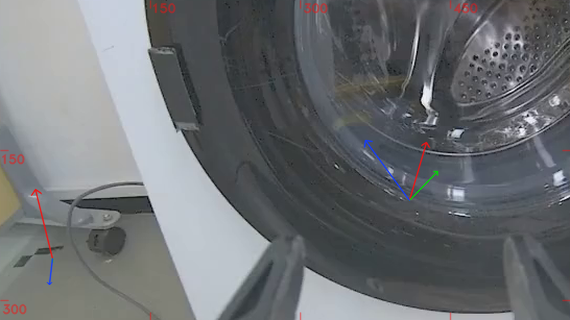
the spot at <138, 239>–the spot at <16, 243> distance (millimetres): 242
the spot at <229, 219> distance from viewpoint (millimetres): 504
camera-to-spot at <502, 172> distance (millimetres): 461
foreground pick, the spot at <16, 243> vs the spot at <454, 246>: spot at <454, 246>
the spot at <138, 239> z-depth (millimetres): 1136
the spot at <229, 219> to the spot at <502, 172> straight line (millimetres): 263
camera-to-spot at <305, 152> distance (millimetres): 444
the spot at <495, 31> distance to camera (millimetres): 418
